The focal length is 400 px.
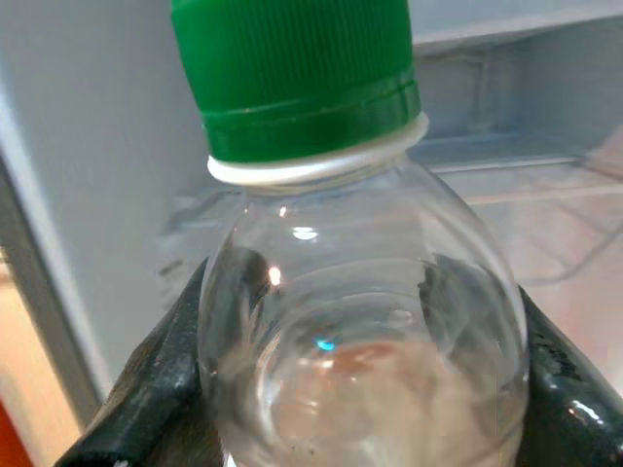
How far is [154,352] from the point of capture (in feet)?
0.209

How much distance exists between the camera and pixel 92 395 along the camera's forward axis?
0.215 metres

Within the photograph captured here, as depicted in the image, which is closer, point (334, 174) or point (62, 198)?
point (334, 174)

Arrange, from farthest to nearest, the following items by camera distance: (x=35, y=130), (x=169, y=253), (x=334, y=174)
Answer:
(x=169, y=253), (x=35, y=130), (x=334, y=174)

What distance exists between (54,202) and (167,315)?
14.3 centimetres

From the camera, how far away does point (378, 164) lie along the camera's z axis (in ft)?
0.208

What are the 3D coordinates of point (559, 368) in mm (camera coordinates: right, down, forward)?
(40, 22, 63)

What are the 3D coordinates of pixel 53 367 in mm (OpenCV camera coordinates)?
(-138, 74, 210)

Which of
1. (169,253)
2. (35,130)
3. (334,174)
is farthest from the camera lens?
(169,253)

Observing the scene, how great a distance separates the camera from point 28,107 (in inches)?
6.58

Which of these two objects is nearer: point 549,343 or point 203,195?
point 549,343

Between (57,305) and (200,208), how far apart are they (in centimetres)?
11.7

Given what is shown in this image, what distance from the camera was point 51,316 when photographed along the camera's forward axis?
19.8cm

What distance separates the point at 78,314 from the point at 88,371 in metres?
0.035

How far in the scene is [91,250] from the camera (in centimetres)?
19.7

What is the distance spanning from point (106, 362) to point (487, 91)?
0.485 meters

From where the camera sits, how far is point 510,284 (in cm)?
7.6

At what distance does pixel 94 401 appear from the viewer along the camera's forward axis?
0.711ft

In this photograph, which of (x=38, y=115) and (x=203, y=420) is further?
(x=38, y=115)

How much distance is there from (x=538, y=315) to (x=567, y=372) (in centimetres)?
1.3

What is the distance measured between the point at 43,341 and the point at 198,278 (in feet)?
0.595

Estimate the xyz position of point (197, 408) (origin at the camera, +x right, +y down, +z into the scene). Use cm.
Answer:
(-1.8, 2.9, 6.3)

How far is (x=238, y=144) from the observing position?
61 mm
